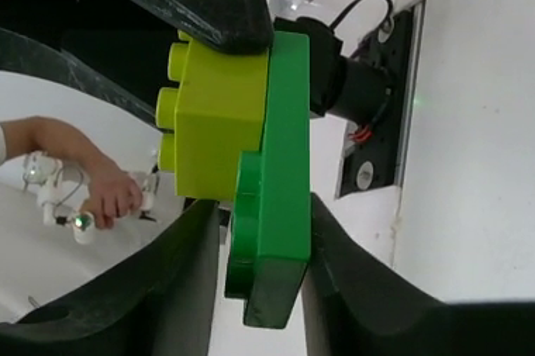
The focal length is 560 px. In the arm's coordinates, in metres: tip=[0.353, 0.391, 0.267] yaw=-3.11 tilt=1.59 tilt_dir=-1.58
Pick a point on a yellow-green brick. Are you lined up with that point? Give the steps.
Yellow-green brick: at (214, 113)
Spot straight below the gripper: (259, 204)
Gap right in the picture ~ 0.027 m (as if seen from straight overhead; perspective puts the point's pixel left of the landing spot)
Gap up in the picture ~ -0.001 m
Picture right, in the arm's axes = (cos(yaw), sin(yaw)) = (cos(-3.11), sin(-3.11)) = (-1.000, -0.032)
Picture up, in the arm's axes = (-sin(yaw), cos(yaw)) = (0.032, -1.000)
Move = gap right * picture right + gap up * picture up = 0.027 * (-1.000, -0.032) + (-0.001) * (0.032, -1.000) = (-0.027, 0.000) m
New position = tip + move = (0.353, 0.391) + (-0.027, 0.000) = (0.326, 0.391) m
Distance to move = sqrt((-0.027)**2 + 0.000**2) = 0.027 m
Lined up (within 0.02 m)? 0.027 >= 0.02, so no
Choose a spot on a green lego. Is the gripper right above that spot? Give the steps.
Green lego: at (271, 215)
Spot straight below the gripper: (259, 204)
Gap right in the picture ~ 0.030 m
Gap up in the picture ~ -0.026 m
Picture right, in the arm's axes = (cos(yaw), sin(yaw)) = (cos(-3.11), sin(-3.11)) = (-1.000, -0.032)
Picture up, in the arm's axes = (-sin(yaw), cos(yaw)) = (0.032, -1.000)
Move = gap right * picture right + gap up * picture up = 0.030 * (-1.000, -0.032) + (-0.026) * (0.032, -1.000) = (-0.031, 0.025) m
New position = tip + move = (0.353, 0.391) + (-0.031, 0.025) = (0.322, 0.416) m
Distance to move = sqrt((-0.031)**2 + 0.025**2) = 0.040 m
Lined up (within 0.02 m)? 0.040 >= 0.02, so no
